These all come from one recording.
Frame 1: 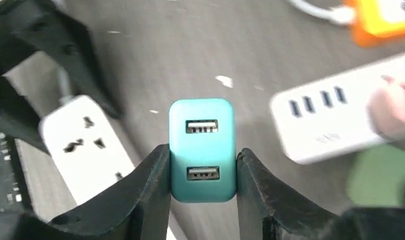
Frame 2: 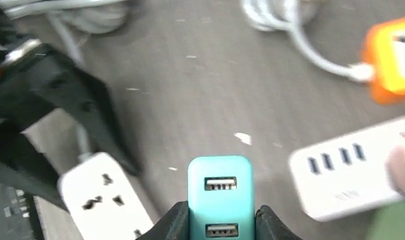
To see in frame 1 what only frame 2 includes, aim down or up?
up
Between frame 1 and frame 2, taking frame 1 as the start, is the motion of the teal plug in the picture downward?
yes
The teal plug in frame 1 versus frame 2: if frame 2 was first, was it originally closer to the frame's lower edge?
yes
